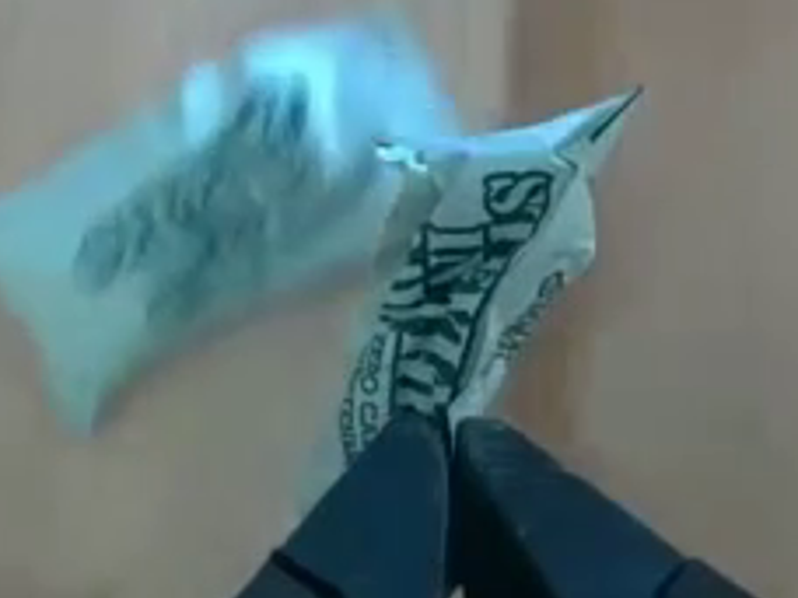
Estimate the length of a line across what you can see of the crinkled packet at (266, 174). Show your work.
Physical size ~ 5.8 cm
Endpoints: (22, 318), (432, 77)
Apparent size = sqrt((432 - 22)**2 + (318 - 77)**2) = 476 px
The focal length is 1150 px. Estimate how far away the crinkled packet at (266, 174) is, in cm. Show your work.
Depth = focal length * physical size / apparent size = 1150 * 5.8 / 476 = 14.0 cm
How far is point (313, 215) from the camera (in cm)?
13.1
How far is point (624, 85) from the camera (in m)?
0.13
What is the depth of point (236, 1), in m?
0.15
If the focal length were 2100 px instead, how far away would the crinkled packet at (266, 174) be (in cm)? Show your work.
Depth = focal length * physical size / apparent size = 2100 * 5.8 / 476 = 25.6 cm
